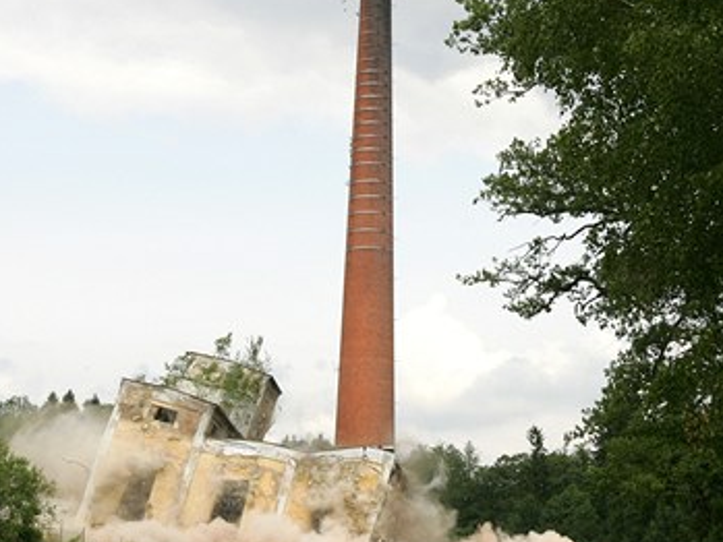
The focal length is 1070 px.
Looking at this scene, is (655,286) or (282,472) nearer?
(655,286)

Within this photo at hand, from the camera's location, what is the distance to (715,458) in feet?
69.7

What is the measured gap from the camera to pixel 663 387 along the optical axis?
43.3 ft

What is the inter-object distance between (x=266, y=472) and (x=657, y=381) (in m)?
20.3

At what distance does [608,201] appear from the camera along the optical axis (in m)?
18.9

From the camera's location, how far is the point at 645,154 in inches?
473

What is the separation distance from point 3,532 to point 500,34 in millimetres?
16123

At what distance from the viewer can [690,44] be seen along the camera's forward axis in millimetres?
10689

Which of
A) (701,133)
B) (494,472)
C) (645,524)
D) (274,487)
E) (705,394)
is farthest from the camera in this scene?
(494,472)

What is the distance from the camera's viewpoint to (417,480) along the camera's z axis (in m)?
35.6

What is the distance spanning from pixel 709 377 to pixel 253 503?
21528 mm

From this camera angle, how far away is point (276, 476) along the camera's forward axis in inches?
1248

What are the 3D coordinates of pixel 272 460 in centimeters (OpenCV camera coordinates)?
(-261, 561, 3196)

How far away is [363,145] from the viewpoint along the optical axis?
39.4 metres

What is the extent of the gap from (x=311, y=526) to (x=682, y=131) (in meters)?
22.1

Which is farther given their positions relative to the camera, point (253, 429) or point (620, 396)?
point (253, 429)

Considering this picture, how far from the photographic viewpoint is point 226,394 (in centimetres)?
3681

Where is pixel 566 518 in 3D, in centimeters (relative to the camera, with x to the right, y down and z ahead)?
(1279, 1547, 6569)

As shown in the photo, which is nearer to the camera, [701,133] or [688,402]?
[701,133]

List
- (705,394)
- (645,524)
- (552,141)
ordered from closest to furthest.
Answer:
1. (705,394)
2. (552,141)
3. (645,524)

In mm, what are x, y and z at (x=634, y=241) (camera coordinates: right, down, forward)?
(3242, -357, 12421)

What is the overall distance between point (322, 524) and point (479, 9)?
53.2 ft

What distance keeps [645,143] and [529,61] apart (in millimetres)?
5040
